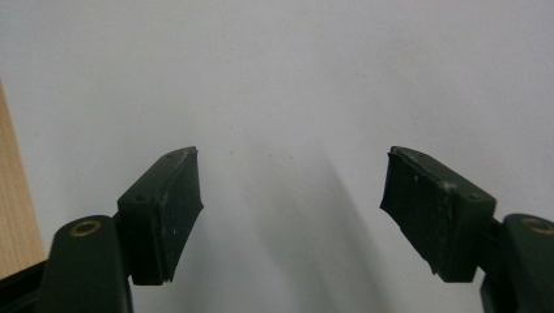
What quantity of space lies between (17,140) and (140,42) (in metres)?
0.083

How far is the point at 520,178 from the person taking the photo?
13.6cm

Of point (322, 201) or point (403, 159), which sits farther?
point (322, 201)

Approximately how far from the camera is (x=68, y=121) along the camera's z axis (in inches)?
5.88

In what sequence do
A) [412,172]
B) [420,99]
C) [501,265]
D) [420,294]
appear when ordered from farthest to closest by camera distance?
[420,99]
[420,294]
[412,172]
[501,265]

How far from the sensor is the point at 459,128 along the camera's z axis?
0.144m

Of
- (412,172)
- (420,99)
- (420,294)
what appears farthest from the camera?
(420,99)

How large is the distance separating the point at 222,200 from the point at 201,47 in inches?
3.50

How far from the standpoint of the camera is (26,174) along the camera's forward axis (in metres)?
0.141

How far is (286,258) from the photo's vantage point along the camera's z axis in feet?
0.417

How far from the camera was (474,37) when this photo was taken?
0.161 meters

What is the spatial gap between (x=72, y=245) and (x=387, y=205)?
8.9 centimetres

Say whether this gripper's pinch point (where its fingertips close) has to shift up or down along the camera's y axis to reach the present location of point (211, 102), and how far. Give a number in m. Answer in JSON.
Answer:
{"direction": "up", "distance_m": 0.035}

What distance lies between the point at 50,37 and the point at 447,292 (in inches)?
9.80

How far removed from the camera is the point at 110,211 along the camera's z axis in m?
0.135

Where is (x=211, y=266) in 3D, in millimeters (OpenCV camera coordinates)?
(-29, 50, 127)

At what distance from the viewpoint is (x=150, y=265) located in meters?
0.070

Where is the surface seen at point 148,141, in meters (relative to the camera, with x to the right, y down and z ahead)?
(-0.066, -0.008, 0.145)

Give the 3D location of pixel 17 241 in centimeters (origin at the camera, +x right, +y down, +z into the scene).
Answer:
(-13.0, 4.3, 14.2)

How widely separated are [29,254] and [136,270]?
112 millimetres

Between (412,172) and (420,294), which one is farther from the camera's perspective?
(420,294)

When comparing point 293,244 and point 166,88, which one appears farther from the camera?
point 166,88

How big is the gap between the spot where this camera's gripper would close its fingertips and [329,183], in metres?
0.030

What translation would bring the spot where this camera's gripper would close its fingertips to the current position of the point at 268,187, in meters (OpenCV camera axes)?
(-0.013, 0.008, 0.024)

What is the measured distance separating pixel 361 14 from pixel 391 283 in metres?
0.146

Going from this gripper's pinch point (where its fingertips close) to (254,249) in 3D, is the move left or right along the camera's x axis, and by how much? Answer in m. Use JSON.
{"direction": "left", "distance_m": 0.019}

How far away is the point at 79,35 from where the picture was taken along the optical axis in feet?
0.547
